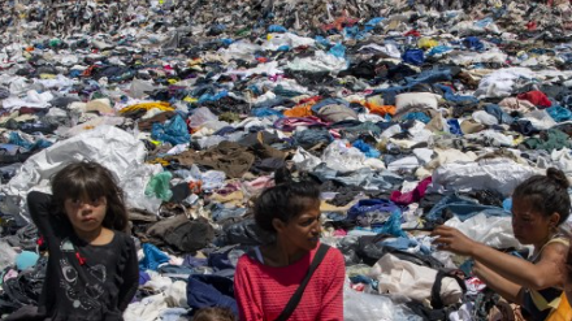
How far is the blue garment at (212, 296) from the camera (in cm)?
393.4
